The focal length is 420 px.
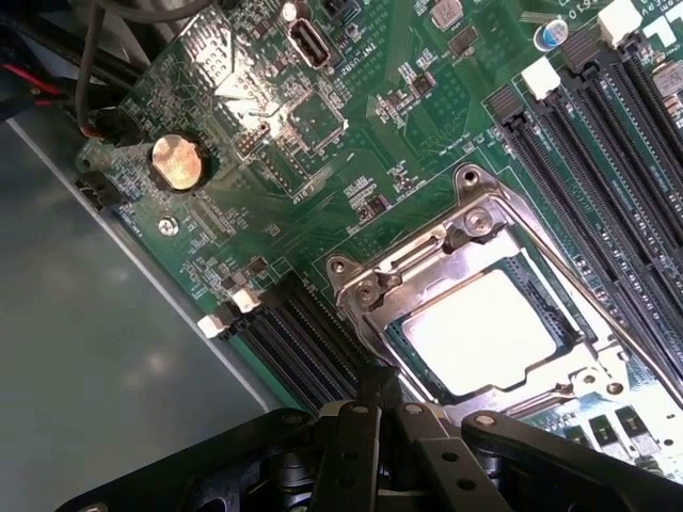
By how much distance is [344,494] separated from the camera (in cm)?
7.2

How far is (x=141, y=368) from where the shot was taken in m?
0.145

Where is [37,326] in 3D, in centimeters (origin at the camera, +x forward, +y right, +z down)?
(12.5, -9.1, 2.0)

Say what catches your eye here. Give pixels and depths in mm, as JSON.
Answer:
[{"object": "coin battery", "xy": [176, 162], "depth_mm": 150}, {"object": "green motherboard", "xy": [321, 140], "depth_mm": 141}, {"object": "silvery cpu cover", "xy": [427, 261], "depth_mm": 142}]

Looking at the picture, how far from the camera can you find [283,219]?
155 mm

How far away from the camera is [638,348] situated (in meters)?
0.141

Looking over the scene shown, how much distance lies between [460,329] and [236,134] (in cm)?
10.4

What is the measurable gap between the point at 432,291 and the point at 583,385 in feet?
0.211

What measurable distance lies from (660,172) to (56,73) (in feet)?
0.716

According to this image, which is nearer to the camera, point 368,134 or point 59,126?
point 368,134

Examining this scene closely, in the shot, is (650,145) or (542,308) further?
(542,308)

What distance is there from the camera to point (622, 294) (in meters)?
0.135

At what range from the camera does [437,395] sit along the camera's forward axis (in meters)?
0.163

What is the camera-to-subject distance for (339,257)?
15.4cm

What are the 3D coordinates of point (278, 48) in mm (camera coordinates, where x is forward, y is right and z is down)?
(133, -20, -68)

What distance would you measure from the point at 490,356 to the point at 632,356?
0.158 feet

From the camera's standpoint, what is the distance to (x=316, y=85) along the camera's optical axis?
0.135 metres

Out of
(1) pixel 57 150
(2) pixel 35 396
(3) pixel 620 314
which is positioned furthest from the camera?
(1) pixel 57 150
